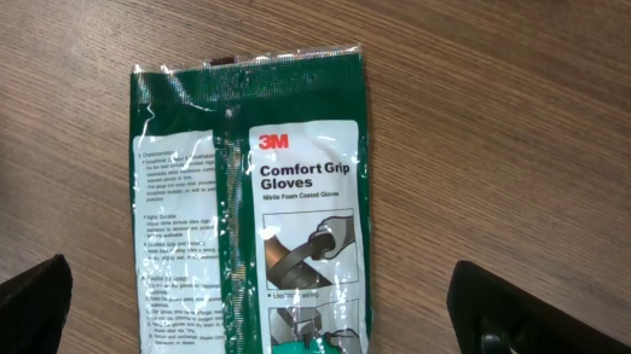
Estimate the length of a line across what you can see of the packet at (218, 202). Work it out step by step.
Physical size ≈ 13.4 cm
Endpoints: (132, 204), (367, 199)
Apparent size = √((367 - 132)² + (204 - 199)²) = 235 px
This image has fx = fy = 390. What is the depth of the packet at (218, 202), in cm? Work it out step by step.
Distance = focal length × physical size / apparent size = 390 × 13.4 / 235 = 22.2 cm
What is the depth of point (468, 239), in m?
0.22
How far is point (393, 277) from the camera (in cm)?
22.0
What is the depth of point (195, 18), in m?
0.24
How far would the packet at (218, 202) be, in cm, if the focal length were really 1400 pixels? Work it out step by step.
Distance = focal length × physical size / apparent size = 1400 × 13.4 / 235 = 79.8 cm
